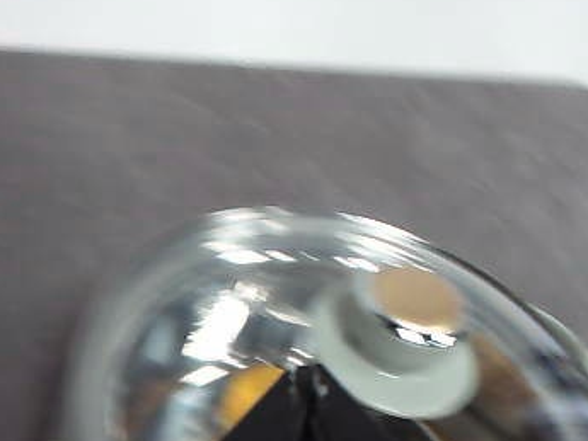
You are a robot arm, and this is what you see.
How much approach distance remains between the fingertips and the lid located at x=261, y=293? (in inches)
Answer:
Estimated 10.1 in.
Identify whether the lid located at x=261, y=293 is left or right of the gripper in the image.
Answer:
I'm going with left.
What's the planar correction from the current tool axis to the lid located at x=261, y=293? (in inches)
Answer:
Move 0.9 in to the left and 4.0 in down.
